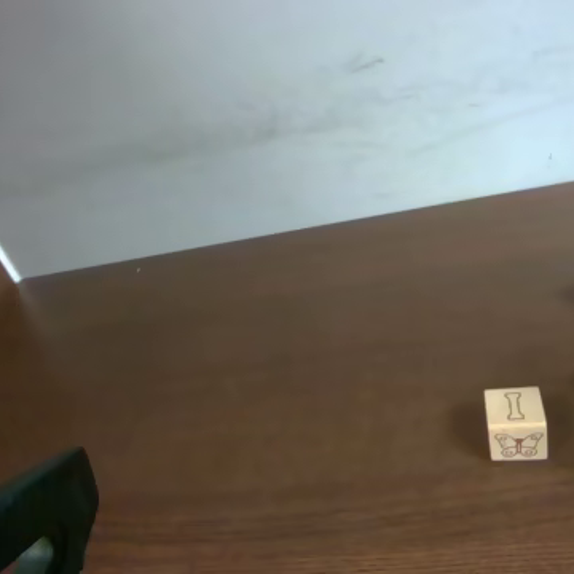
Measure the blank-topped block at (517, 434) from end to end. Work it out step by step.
Real size ~ 3.8 cm
Edges: (514, 389), (519, 459)
Size in pixels = sqrt((519 - 514)**2 + (459 - 389)**2) = 70 px
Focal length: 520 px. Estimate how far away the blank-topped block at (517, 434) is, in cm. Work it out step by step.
Depth = focal length * real size / size in pixels = 520 * 3.8 / 70 = 28.2 cm
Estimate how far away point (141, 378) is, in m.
0.433
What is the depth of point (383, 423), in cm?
33.2
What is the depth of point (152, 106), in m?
0.572
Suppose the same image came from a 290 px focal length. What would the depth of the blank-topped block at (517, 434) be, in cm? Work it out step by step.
Depth = focal length * real size / size in pixels = 290 * 3.8 / 70 = 15.7 cm
